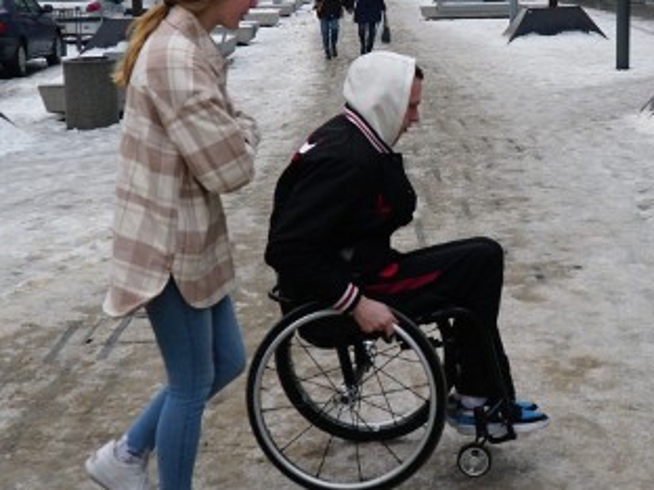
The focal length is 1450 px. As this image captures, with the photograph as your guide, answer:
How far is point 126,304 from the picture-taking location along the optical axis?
3.88m

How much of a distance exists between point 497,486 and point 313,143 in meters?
1.26

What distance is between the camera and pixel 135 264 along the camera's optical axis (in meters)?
3.91

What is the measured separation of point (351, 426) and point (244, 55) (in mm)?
20724

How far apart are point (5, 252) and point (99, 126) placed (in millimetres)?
6160

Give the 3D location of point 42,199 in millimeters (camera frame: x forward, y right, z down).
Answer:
(10334, -1971, -319)

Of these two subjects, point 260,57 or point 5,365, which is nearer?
point 5,365

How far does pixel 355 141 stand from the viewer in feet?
14.1

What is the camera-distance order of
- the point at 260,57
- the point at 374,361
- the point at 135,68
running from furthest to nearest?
the point at 260,57 → the point at 374,361 → the point at 135,68

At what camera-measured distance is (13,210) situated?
9.96 metres

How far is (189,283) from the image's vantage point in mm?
3926

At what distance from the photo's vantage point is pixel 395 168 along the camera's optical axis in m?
4.39

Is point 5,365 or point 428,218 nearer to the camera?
point 5,365

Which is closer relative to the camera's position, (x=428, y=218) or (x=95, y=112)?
(x=428, y=218)

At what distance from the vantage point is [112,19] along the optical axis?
73.3ft

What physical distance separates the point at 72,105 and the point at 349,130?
34.6ft

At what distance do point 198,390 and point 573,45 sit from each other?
2071 centimetres

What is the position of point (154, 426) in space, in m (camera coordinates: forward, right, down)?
(4.27, -0.49, 0.52)

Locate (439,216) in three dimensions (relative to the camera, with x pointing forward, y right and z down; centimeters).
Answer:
(916, 71, -18)

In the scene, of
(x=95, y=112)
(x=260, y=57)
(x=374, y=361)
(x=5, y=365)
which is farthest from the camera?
(x=260, y=57)

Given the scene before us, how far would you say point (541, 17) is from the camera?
25199 mm

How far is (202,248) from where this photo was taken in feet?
12.9

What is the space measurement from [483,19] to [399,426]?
32570mm
